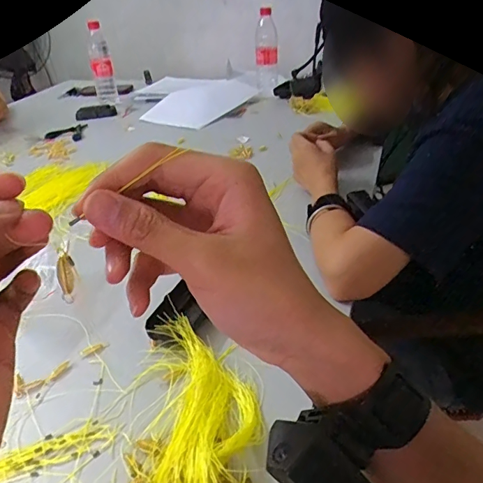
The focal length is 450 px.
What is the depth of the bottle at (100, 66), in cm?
123.1
